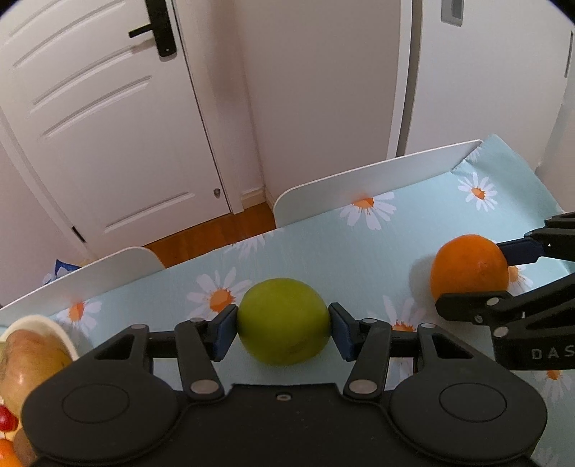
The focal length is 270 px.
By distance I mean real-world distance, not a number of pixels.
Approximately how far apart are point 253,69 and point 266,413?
0.898 m

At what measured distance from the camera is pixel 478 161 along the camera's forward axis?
24.2 cm

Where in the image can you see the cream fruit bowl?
[45,329]

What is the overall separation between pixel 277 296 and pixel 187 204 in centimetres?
118.0

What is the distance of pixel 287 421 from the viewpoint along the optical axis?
5.0cm

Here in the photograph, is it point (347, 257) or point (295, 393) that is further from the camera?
point (347, 257)

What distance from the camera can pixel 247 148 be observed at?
43.59 inches

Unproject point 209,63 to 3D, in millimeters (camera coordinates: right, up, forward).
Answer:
(-268, 659, 758)

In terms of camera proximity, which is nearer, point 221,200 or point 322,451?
point 322,451

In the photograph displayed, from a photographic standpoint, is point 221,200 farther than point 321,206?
Yes

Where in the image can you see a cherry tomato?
[5,418]

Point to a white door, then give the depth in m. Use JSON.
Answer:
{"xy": [107, 125], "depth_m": 0.763}

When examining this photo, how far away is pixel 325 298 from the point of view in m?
0.188

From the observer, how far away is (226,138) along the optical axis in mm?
1026

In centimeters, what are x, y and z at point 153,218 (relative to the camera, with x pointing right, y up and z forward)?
(-62.2, 14.6, 116.5)

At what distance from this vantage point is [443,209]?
22.9cm

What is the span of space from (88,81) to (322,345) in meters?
1.060

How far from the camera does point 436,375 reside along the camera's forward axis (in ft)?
0.195

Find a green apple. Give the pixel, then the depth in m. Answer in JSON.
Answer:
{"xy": [283, 319], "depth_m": 0.121}

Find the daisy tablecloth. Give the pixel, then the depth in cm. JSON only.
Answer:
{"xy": [359, 259], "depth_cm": 20.5}

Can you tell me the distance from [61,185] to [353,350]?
1.242 m

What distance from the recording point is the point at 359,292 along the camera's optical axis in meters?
0.188

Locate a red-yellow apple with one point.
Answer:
(28, 359)
